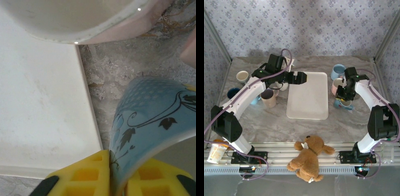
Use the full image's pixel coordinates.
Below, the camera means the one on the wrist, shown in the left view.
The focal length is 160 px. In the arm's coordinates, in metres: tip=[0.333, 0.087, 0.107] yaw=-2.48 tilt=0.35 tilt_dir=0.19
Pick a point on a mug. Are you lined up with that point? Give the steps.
Mug: pixel (168, 118)
Going straight down, the gripper lands at: (142, 107)
Gap right in the picture ≈ 0.025 m
Gap up in the picture ≈ 0.034 m, after correcting for the viewing angle (in raw pixels, the point is below the landing spot)
Picture right, in the arm's axes = (cos(yaw), sin(yaw)) = (cos(-2.48), sin(-2.48)) = (-0.789, -0.614)
Picture up, in the arm's axes = (-sin(yaw), cos(yaw)) = (0.614, -0.789)
Move = gap right * picture right + gap up * picture up = 0.025 * (-0.789, -0.614) + 0.034 * (0.614, -0.789) = (0.001, -0.042) m
Goal = tip + move = (0.333, 0.087) + (0.001, -0.042) = (0.334, 0.045) m
Length of the move = sqrt(0.001^2 + (-0.042)^2) = 0.042 m
Lined up (within 0.02 m)? 0.042 >= 0.02, so no
